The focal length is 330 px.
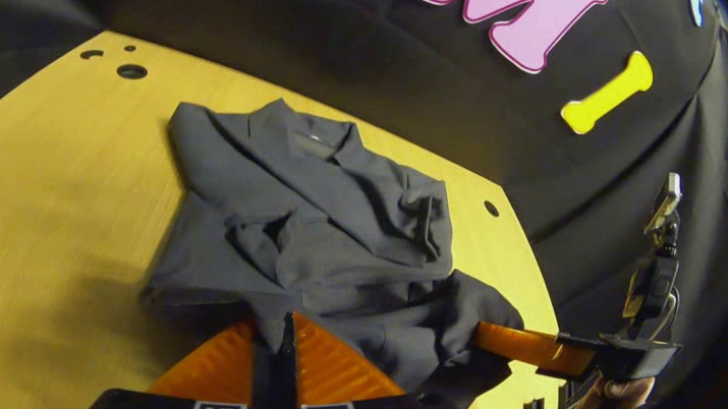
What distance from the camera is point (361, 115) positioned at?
0.661 m

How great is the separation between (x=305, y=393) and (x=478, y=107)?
25.74 inches

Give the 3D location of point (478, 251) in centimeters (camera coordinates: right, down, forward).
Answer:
(21.6, 10.1, 57.8)

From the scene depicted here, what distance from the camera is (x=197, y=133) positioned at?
0.352 m

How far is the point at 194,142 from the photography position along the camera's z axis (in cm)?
34.6

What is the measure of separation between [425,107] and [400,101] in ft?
0.179

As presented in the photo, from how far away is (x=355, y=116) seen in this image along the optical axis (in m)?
0.665

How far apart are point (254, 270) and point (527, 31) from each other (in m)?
0.585

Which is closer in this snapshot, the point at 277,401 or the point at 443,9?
the point at 277,401

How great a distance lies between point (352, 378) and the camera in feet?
0.313

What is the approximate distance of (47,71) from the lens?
0.946ft

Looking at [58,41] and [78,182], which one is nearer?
[78,182]

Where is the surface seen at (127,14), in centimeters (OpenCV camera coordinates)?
(-40.5, -39.5, 37.7)

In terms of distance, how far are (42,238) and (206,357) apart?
252mm

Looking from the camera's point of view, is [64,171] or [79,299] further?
[64,171]

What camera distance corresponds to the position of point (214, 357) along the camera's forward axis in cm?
9.6

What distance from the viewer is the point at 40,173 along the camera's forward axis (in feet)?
0.710
